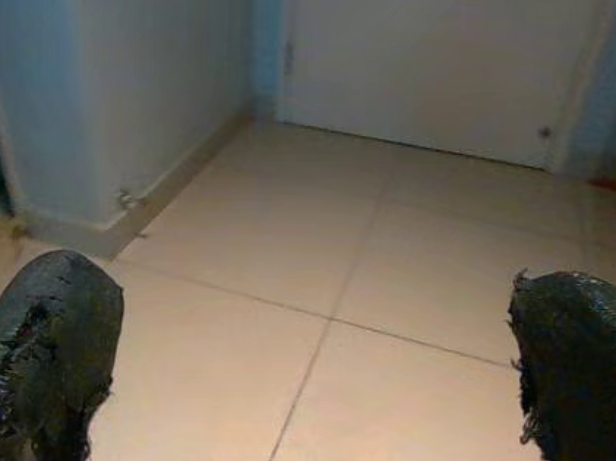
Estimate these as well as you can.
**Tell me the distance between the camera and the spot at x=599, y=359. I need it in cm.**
7.8 cm.

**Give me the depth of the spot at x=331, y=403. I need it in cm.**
99.1 cm.

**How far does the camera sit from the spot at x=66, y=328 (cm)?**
7.4 cm.

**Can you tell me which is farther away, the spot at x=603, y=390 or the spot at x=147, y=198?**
The spot at x=147, y=198.

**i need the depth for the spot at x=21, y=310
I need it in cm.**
7.1 cm.

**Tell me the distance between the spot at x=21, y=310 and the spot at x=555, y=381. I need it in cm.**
7.2 cm.

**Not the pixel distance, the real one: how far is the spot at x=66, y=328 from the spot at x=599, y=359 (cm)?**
6.9 cm.

